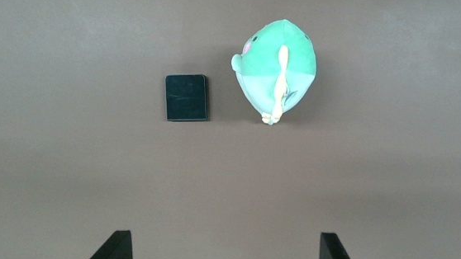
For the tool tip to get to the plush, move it 4.5 cm right, 10.1 cm up and 25.5 cm forward.
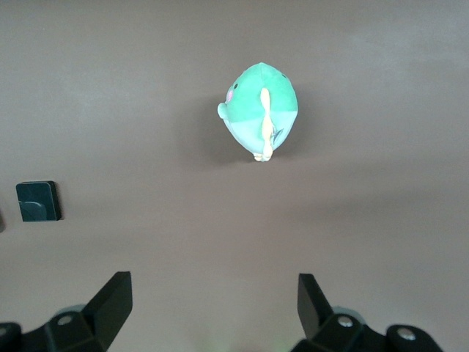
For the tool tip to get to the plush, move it 4.4 cm right, 12.4 cm up and 23.1 cm forward.
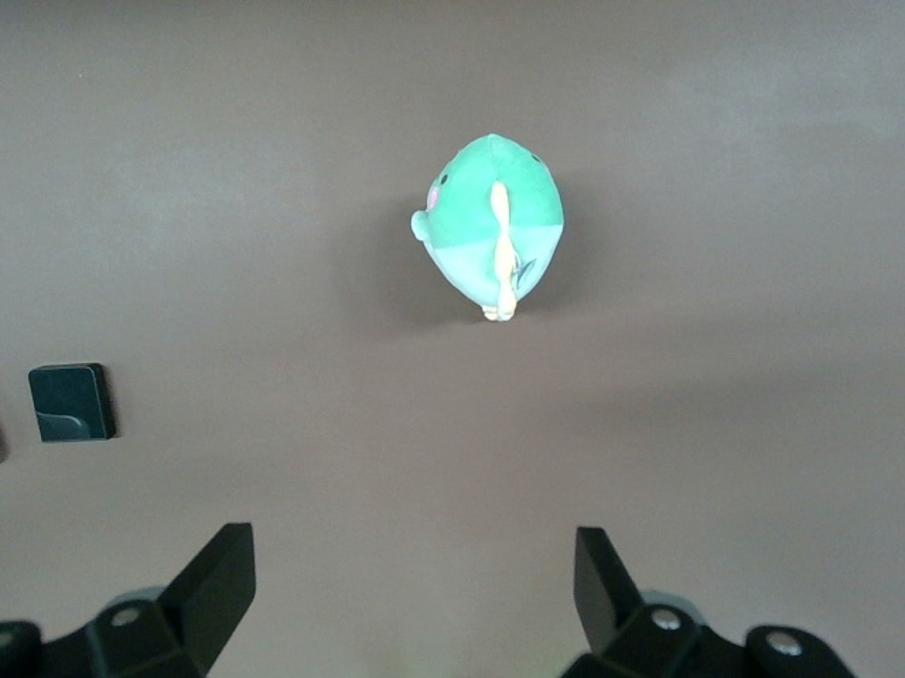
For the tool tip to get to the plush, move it 3.6 cm right, 11.2 cm up and 23.5 cm forward.
